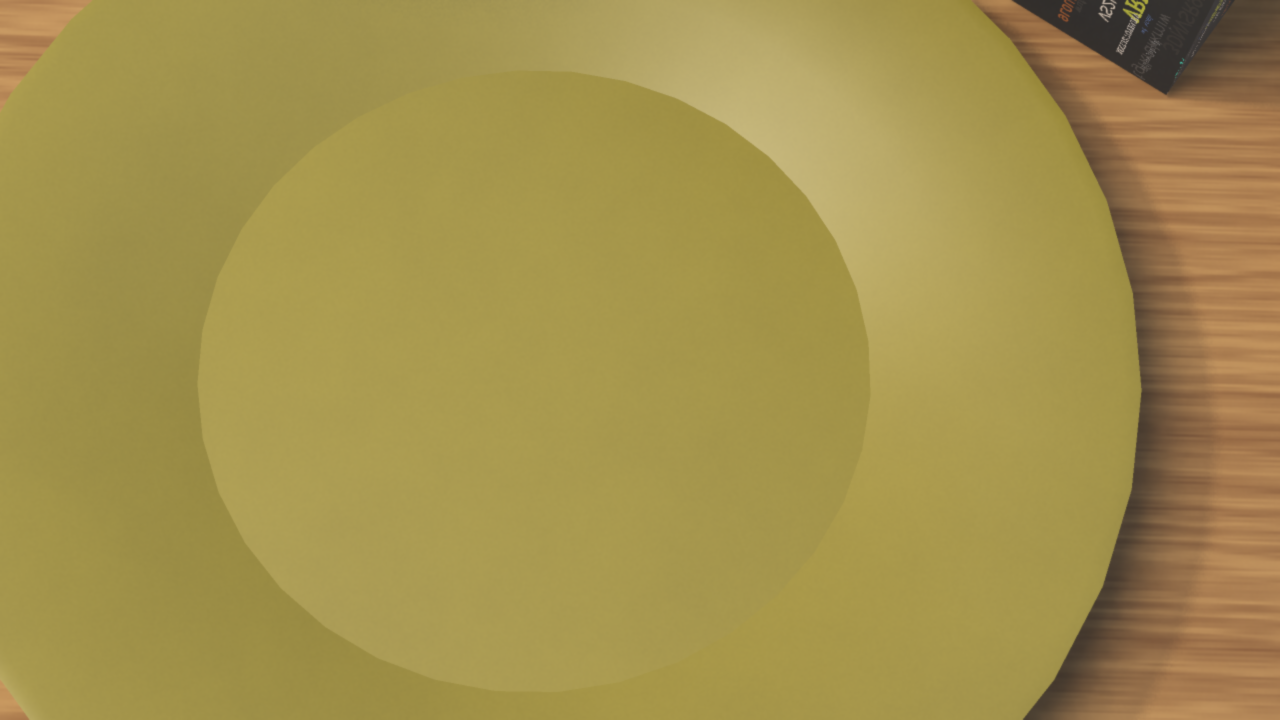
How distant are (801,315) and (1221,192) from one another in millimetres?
87

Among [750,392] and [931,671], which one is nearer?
[931,671]

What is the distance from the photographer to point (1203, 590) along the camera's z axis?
381 millimetres

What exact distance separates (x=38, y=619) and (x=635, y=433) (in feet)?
0.354

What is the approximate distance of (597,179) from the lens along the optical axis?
0.405m

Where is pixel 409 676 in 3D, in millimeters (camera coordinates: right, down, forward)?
(-40, 54, 367)

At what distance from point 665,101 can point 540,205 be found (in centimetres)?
3.3

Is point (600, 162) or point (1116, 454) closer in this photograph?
point (1116, 454)

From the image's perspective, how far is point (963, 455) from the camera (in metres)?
0.379

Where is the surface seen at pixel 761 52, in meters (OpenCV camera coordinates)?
(0.023, -0.059, 0.410)

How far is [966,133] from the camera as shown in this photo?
39.9 cm

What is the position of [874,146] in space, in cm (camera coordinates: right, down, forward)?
(4.4, -4.0, 40.3)

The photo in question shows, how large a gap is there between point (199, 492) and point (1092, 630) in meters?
0.160

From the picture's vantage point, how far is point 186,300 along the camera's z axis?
391 millimetres

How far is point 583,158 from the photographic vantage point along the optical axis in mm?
406

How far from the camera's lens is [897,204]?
0.399 metres

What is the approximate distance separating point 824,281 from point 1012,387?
0.041 meters

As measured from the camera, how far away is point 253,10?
0.406 m

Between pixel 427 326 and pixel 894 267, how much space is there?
87 mm

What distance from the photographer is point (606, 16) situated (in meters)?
0.414

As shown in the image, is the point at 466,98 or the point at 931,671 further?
the point at 466,98
